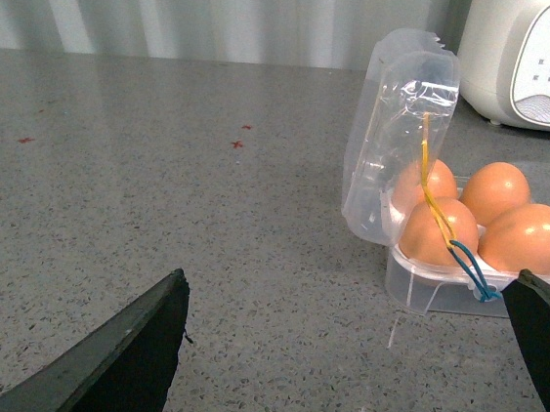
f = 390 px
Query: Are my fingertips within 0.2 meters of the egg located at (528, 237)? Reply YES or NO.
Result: YES
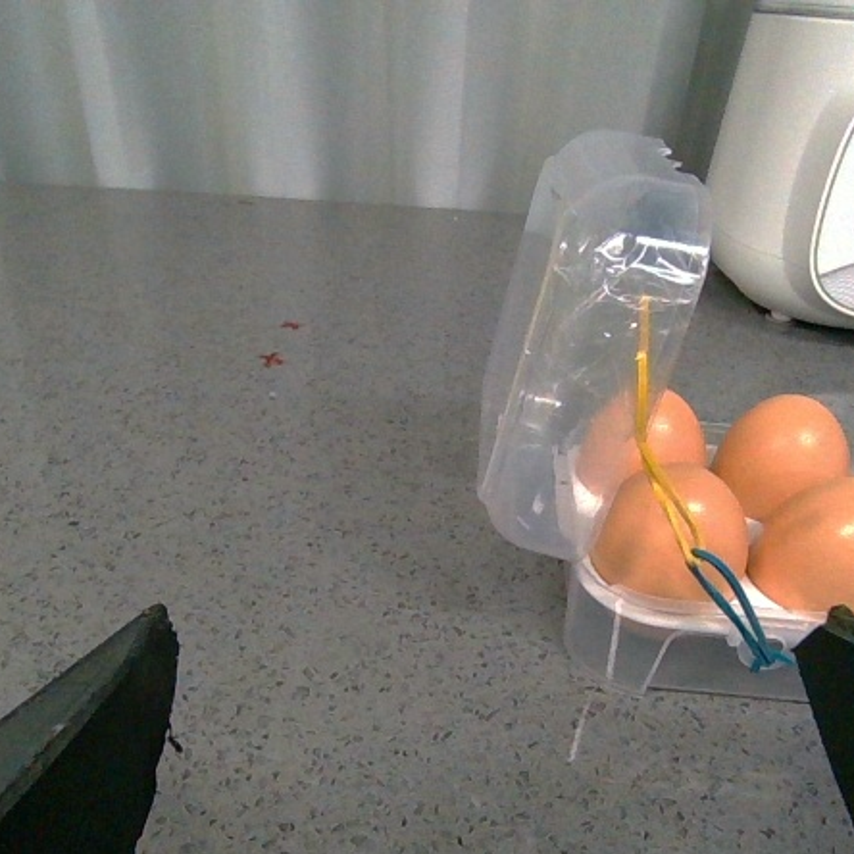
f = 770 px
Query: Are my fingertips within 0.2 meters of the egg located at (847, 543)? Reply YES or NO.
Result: YES
